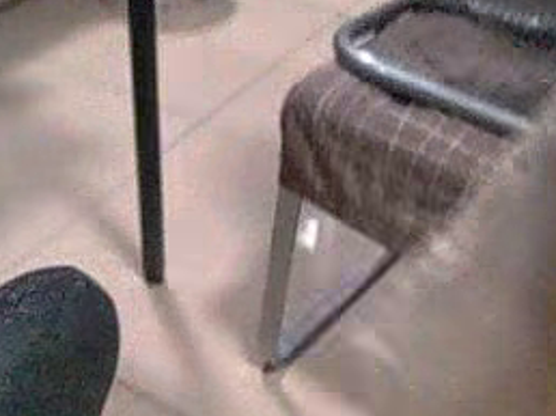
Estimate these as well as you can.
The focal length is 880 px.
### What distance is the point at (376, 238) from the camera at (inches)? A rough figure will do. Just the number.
34

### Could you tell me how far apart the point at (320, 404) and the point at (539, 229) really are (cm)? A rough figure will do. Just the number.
72

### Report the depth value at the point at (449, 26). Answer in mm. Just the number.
965

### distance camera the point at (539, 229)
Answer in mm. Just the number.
368

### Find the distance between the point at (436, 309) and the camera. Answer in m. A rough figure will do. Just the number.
0.42

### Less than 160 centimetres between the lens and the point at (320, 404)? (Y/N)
Y

